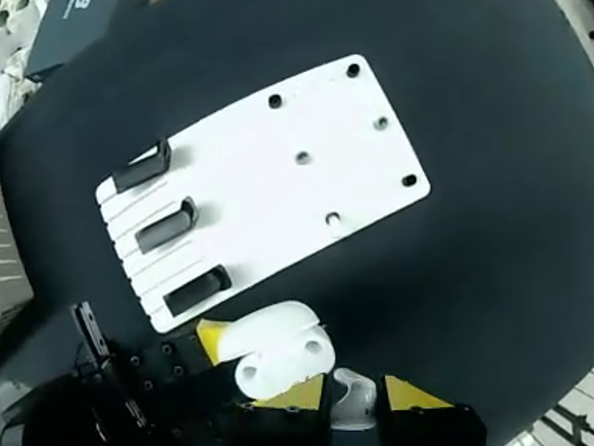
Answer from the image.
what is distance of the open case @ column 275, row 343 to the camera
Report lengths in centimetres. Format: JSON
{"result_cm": 14.4}

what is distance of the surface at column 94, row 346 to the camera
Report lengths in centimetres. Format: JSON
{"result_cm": 14.5}

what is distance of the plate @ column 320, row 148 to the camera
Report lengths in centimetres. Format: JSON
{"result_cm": 29.4}

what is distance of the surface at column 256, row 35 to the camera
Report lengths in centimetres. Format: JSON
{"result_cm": 30.5}

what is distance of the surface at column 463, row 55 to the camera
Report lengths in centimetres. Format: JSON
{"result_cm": 30.7}

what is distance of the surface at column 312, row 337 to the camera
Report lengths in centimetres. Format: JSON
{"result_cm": 14.4}

